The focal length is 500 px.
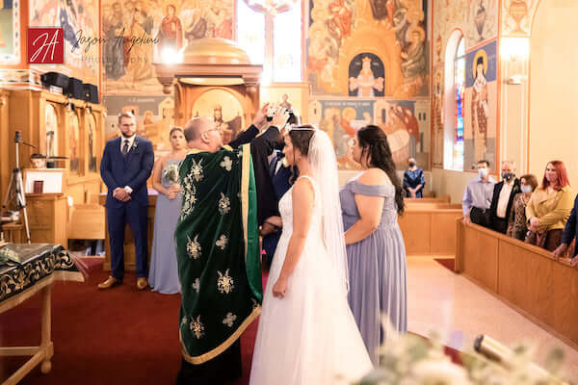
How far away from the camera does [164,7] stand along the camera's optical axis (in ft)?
48.4

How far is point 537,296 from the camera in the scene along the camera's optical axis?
5.36m

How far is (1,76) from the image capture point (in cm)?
949

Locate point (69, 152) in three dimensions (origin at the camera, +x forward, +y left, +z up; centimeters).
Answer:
(1203, 526, 96)

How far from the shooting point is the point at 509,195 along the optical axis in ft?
22.7

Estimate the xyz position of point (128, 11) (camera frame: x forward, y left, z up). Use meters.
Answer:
(14.70, 4.70, 5.32)

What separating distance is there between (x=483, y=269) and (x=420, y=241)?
2397 mm

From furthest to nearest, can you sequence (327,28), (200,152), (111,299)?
(327,28) > (111,299) > (200,152)

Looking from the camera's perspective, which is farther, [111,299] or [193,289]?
[111,299]

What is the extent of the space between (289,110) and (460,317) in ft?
11.0

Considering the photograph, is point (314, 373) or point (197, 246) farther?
point (197, 246)

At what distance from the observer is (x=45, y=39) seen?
9.78m

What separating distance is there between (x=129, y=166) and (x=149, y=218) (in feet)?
3.15

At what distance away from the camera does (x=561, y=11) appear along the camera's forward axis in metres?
10.3

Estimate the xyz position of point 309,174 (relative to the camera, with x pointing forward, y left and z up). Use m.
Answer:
(2.82, -0.12, 0.10)

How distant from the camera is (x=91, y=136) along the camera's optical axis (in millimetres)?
13625

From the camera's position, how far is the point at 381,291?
134 inches

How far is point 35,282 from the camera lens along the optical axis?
3.35 meters

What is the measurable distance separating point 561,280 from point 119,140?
5162 millimetres

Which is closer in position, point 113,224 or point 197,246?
point 197,246

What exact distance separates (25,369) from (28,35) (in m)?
8.02

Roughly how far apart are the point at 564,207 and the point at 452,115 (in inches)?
334

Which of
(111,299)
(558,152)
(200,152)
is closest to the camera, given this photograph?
(200,152)
